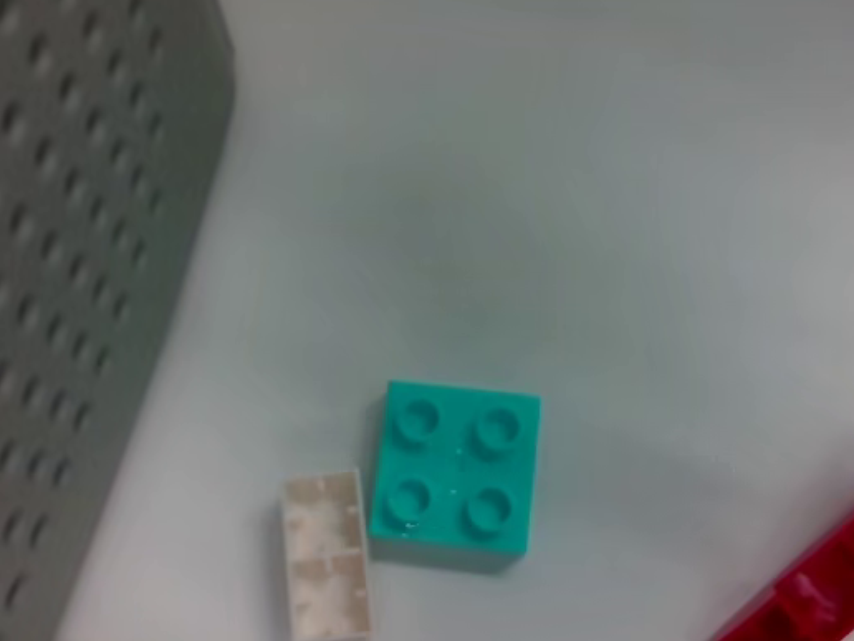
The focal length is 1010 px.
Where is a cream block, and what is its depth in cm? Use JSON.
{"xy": [328, 559], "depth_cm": 19.5}
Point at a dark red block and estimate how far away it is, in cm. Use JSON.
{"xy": [841, 588], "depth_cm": 18.8}
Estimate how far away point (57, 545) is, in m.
0.181
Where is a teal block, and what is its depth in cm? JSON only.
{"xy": [455, 471], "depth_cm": 19.8}
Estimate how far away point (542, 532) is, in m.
0.202
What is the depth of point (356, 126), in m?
0.227
